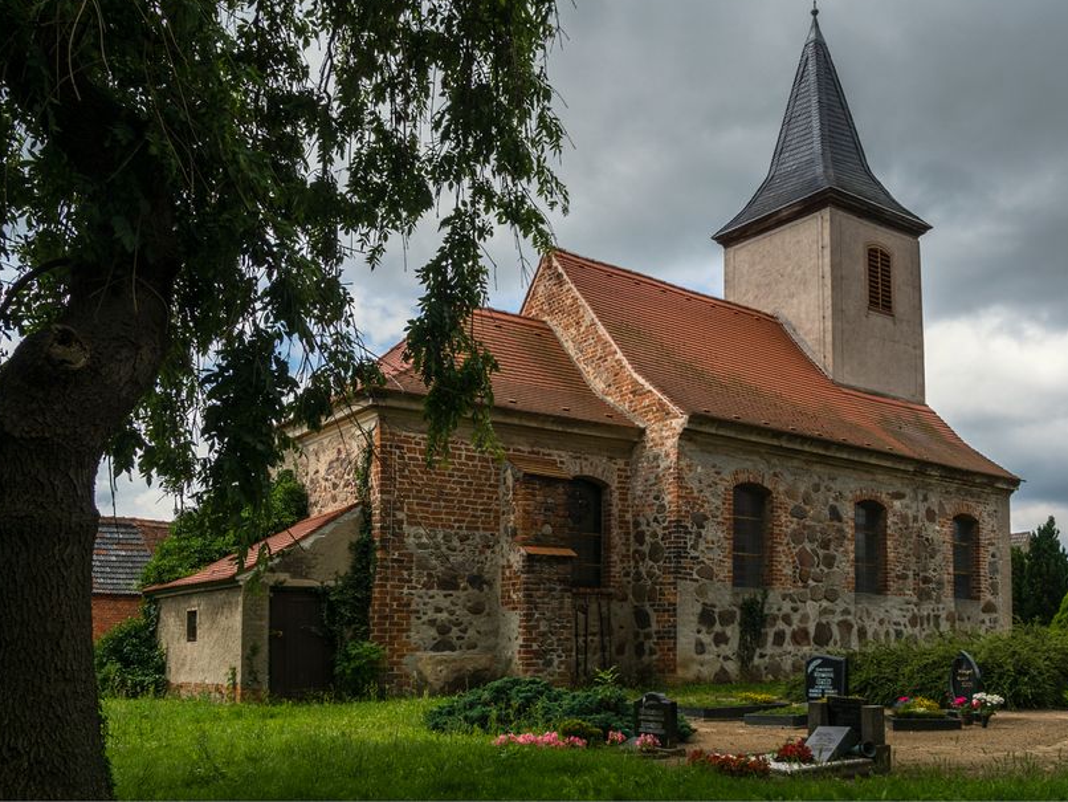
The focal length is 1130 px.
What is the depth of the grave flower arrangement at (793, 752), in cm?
957.8
